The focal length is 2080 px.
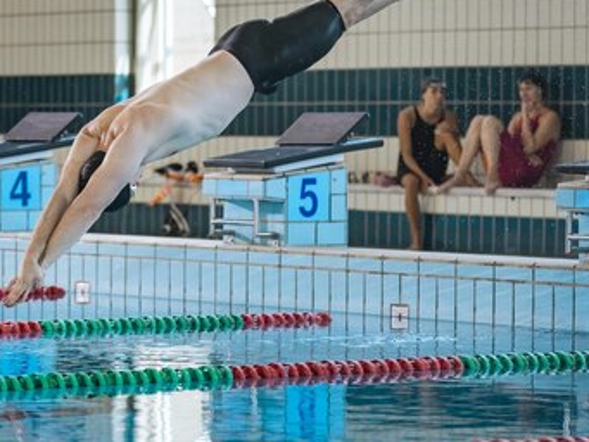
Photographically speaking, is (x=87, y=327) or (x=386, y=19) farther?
(x=386, y=19)

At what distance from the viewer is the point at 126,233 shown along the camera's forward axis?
59.0ft

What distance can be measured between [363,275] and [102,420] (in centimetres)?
522

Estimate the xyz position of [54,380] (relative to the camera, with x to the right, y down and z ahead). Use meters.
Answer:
(-1.09, 0.72, 9.39)

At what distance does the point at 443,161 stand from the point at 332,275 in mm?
2220

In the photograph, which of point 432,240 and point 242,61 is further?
point 432,240

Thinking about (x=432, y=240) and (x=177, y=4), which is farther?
(x=177, y=4)

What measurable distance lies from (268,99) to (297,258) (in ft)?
12.0

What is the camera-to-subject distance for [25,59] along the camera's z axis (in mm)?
19509

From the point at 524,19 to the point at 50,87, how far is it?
214 inches

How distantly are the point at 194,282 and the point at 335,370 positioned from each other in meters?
4.44

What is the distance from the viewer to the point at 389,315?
43.1 feet

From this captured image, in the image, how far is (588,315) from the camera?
477 inches

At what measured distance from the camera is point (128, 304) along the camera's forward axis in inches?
558

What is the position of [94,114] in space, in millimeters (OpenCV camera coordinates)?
(-1811, -960, 18719)

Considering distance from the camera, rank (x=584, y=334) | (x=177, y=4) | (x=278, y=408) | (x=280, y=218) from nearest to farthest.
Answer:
1. (x=278, y=408)
2. (x=584, y=334)
3. (x=280, y=218)
4. (x=177, y=4)

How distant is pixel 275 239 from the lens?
14332 mm

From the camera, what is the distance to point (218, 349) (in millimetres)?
11152

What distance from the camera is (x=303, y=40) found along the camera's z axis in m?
9.06

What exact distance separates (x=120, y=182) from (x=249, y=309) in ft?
18.1

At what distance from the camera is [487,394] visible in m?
9.35

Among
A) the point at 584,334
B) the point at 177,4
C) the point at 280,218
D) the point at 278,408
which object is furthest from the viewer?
the point at 177,4

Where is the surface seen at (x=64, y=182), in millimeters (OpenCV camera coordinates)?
(-943, -159, 8503)
